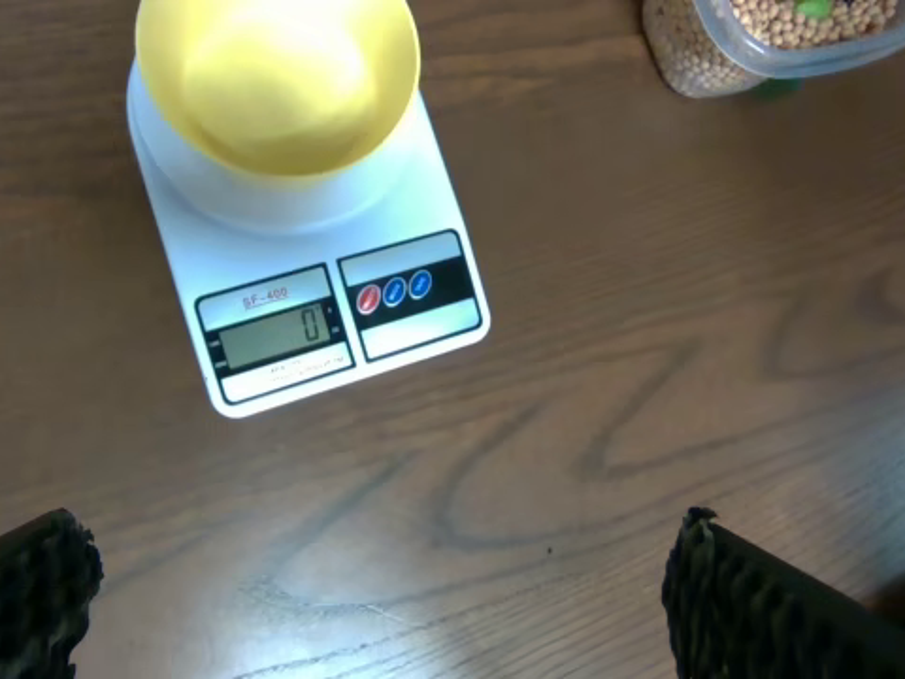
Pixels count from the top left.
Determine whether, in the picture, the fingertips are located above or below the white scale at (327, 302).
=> Below.
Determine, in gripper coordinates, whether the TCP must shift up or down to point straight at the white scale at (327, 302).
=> Down.
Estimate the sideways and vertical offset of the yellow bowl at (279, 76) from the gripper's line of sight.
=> 5.2 cm to the left / 5.6 cm up.
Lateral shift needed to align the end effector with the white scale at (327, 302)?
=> 3.0 cm to the left.
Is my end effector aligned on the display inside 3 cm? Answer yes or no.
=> No.
